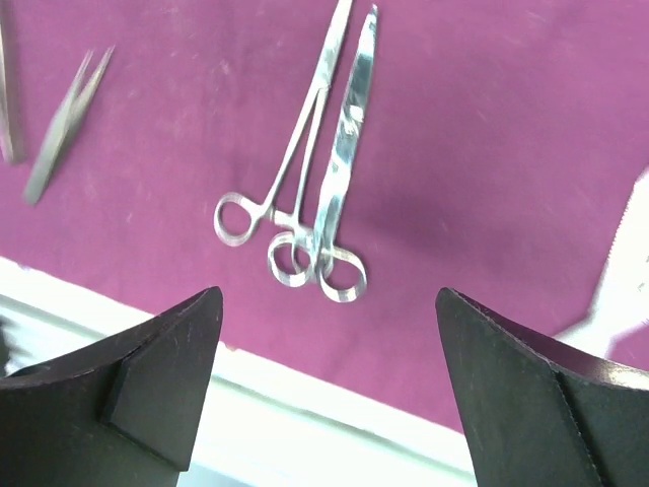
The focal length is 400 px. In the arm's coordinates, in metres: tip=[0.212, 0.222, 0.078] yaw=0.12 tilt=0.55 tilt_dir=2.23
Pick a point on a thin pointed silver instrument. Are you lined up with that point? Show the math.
Thin pointed silver instrument: at (73, 109)
Spot straight below the gripper: (366, 239)
Gap right in the picture ≈ -0.167 m
Gap up in the picture ≈ 0.060 m
Picture right, in the arm's axes = (cos(yaw), sin(yaw)) = (cos(0.12), sin(0.12)) = (0.993, 0.120)
Picture up, in the arm's axes = (-sin(yaw), cos(yaw)) = (-0.120, 0.993)
Move = gap right × picture right + gap up × picture up = -0.167 × (0.993, 0.120) + 0.060 × (-0.120, 0.993) = (-0.173, 0.040) m
New position = tip + move = (0.212, 0.222) + (-0.173, 0.040) = (0.039, 0.262) m
Distance to move = √((-0.173)² + 0.040²) = 0.178 m
Lined up (within 0.02 m)? 0.178 ≥ 0.02, so no
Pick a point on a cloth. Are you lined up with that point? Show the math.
Cloth: at (503, 151)
Spot straight below the gripper: (366, 239)
Gap right in the picture ≈ 0.058 m
Gap up in the picture ≈ 0.047 m
Picture right, in the arm's axes = (cos(yaw), sin(yaw)) = (cos(0.12), sin(0.12)) = (0.993, 0.120)
Picture up, in the arm's axes = (-sin(yaw), cos(yaw)) = (-0.120, 0.993)
Move = gap right × picture right + gap up × picture up = 0.058 × (0.993, 0.120) + 0.047 × (-0.120, 0.993) = (0.052, 0.054) m
New position = tip + move = (0.212, 0.222) + (0.052, 0.054) = (0.264, 0.276) m
Distance to move = √(0.052² + 0.054²) = 0.075 m
Lined up (within 0.02 m)? 0.075 ≥ 0.02, so no
